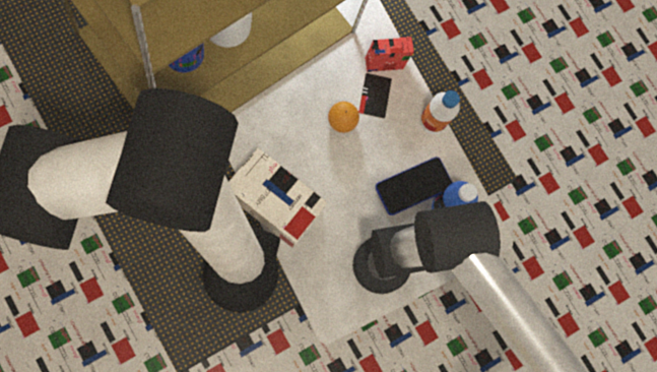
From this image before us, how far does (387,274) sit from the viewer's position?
1.314 m

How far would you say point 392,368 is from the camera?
228.4 centimetres

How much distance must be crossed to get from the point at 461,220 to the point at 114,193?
45.8 centimetres

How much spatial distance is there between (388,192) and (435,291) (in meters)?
0.870

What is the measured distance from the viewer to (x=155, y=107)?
76.8 cm

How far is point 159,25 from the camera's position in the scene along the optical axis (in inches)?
44.78

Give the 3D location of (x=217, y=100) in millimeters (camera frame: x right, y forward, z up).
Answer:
(-211, 1550, 164)

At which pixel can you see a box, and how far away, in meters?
[275, 197], 1.466 meters

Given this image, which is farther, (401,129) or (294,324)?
(294,324)

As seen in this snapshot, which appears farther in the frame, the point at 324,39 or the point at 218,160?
the point at 324,39

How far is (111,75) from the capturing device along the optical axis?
5.029 ft

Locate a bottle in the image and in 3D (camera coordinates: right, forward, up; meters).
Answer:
[440, 112], at (0.206, 1.504, 0.136)

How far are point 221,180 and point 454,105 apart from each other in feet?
2.518

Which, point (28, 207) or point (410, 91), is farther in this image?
point (410, 91)

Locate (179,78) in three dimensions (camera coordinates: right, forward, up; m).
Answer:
(-0.246, 1.336, 0.177)

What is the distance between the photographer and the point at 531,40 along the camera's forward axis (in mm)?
2582

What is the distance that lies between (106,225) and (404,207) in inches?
21.89

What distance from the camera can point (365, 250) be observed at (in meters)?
1.494

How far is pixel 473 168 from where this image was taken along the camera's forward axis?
62.91 inches

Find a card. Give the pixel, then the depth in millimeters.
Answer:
(375, 96), 1604 millimeters
